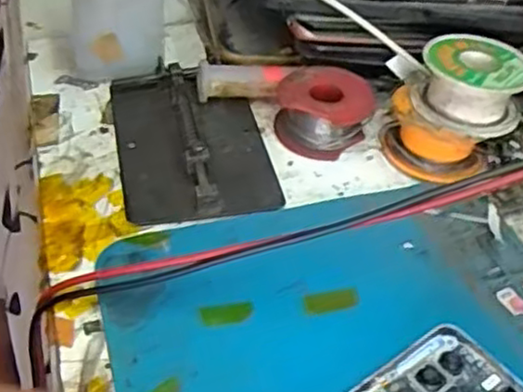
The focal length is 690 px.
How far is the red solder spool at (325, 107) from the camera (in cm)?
38.8
